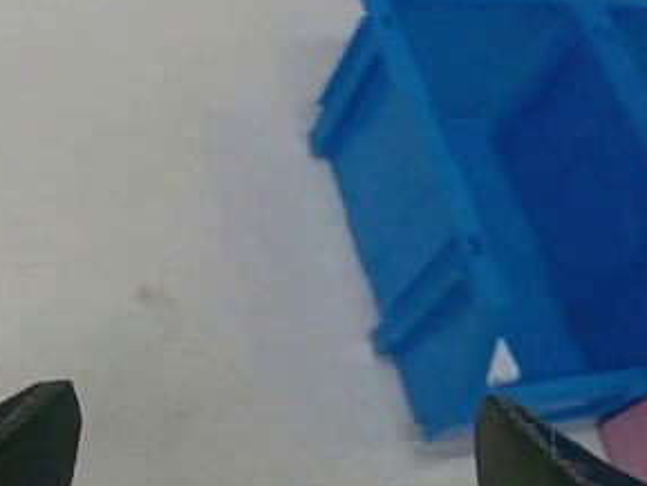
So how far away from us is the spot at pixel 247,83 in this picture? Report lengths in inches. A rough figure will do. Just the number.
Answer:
22
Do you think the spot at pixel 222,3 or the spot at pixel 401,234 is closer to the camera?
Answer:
spot at pixel 401,234
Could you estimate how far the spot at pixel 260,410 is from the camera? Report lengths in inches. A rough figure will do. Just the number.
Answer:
18
